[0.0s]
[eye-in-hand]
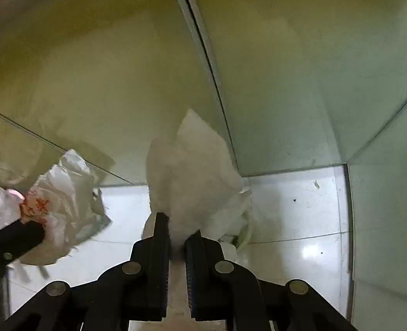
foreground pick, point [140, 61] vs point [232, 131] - Point [140, 61]
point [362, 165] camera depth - 20 inches
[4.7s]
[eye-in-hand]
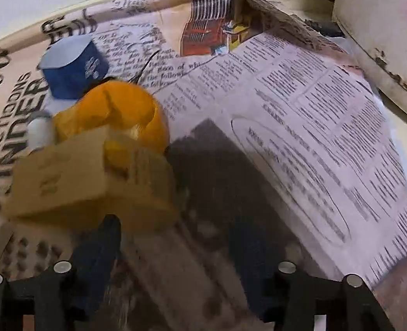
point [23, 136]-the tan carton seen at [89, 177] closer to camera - The tan carton seen at [89, 177]
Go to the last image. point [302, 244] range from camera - 6 inches
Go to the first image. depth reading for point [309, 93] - 11 inches
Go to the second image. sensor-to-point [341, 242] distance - 6 inches
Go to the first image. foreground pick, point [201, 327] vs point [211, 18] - Point [211, 18]
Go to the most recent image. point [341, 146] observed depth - 7 inches
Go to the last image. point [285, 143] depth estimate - 7 inches
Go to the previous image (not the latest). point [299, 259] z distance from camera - 25 inches
